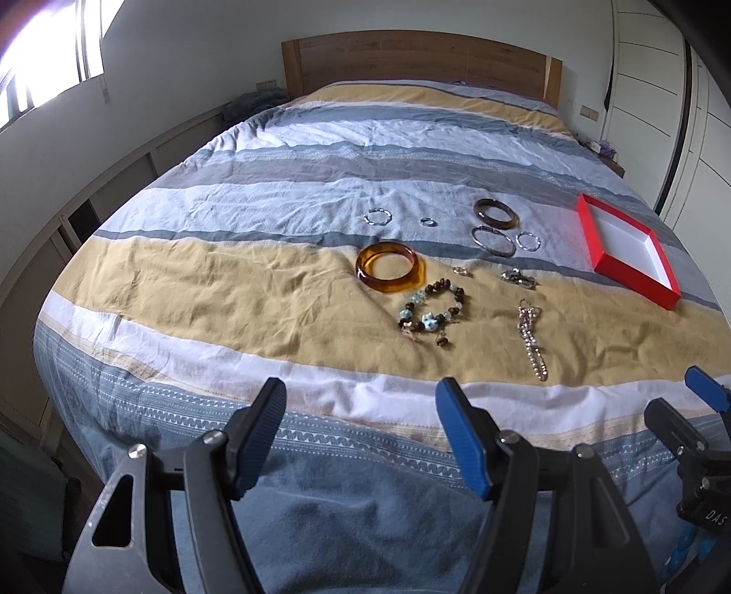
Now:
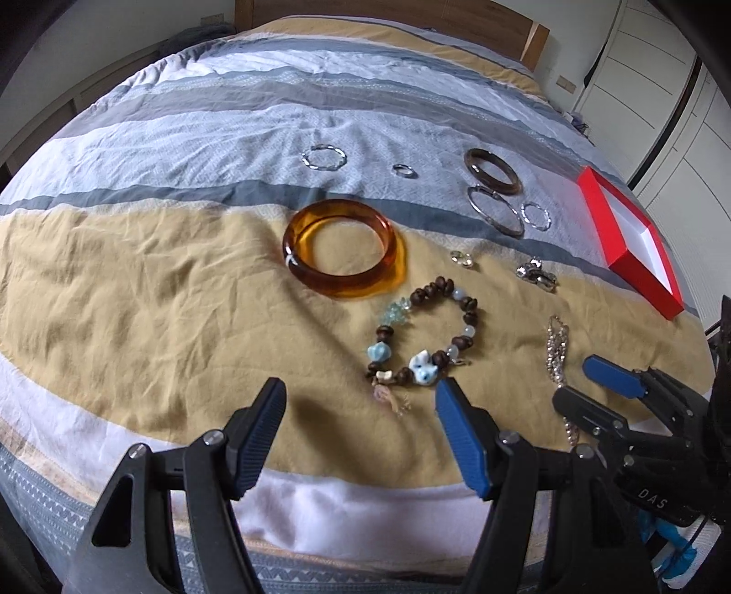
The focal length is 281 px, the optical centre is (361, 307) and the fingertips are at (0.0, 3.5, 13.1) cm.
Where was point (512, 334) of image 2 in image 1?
[489, 309]
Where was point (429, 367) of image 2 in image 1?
[432, 320]
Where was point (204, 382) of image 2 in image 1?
[313, 327]
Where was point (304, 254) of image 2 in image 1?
[368, 270]
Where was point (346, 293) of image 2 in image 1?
[390, 289]
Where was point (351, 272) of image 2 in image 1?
[393, 278]
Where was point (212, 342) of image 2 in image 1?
[317, 310]
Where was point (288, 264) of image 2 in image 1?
[359, 276]
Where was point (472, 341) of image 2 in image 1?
[459, 310]
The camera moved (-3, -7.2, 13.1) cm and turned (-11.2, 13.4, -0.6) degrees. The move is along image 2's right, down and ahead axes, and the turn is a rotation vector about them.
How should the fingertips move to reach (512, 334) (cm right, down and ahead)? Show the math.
Same point in image 1: (489, 309)
Lens distortion: large, but it has little effect on this depth
Corrected for the turn = (489, 309) rotated by (11.2, -13.4, 0.6) degrees = (418, 256)
Shift in x = 418 - 512 = -94 px
Pixels from centre = 418 - 361 = 57 px
Depth = (focal length * move right - pixels from centre * move ahead) / shift = (281 * (-3) - 57 * 13.1) / (-94) = (-843 - 746.7) / (-94) = -1589.7 / (-94) = 16.9 cm
Right of the camera ~ 10.2 cm
Down from the camera ~ 1.8 cm
From the fingertips = (right, down, depth) - fingertips = (10.2, 1.8, 16.9) - (0.0, 3.5, 13.1) = (10.2, -1.7, 3.8) cm
Would the fingertips close on that exact spot? no
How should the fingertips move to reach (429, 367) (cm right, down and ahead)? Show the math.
Same point in image 1: (432, 320)
Lens distortion: small
Corrected for the turn = (432, 320) rotated by (11.2, -13.4, 0.6) degrees = (365, 265)
Shift in y = 265 - 367 = -102 px
Pixels from centre = 265 - 307 = -42 px
Depth = (focal length * move down - pixels from centre * move ahead) / shift = (281 * (-7.2) - (-42) * 13.1) / (-102) = (-2023.2 - (-550.2)) / (-102) = -1473 / (-102) = 14.4 cm
Right of the camera ~ 3.6 cm
Down from the camera ~ 3.2 cm
From the fingertips = (right, down, depth) - fingertips = (3.6, 3.2, 14.4) - (0.0, 3.5, 13.1) = (3.6, -0.3, 1.3) cm
Would the fingertips close on that exact spot? maybe
